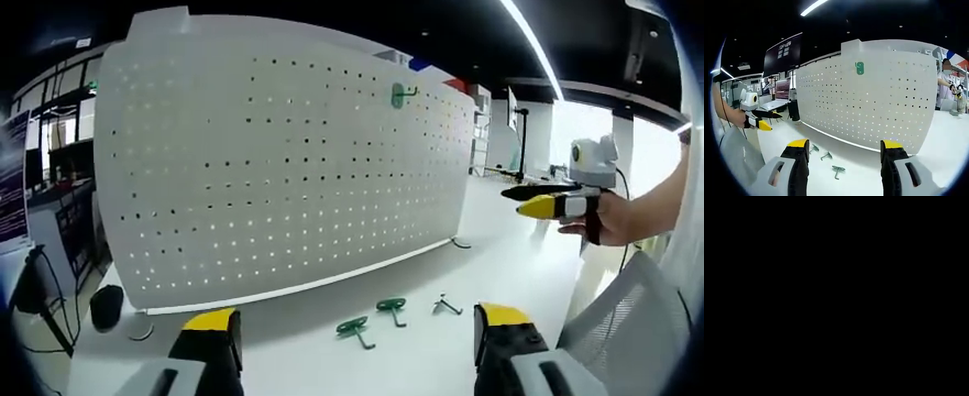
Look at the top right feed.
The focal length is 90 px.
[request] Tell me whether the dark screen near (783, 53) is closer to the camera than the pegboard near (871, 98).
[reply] No
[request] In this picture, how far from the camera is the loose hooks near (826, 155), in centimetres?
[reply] Close to 28 cm.
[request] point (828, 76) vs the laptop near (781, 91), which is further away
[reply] Looks like the laptop near (781, 91).
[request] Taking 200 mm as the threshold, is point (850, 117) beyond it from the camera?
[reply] Yes
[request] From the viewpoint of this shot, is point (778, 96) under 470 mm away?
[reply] No
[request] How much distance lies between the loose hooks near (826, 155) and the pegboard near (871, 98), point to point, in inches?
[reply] Looks like 11 in.
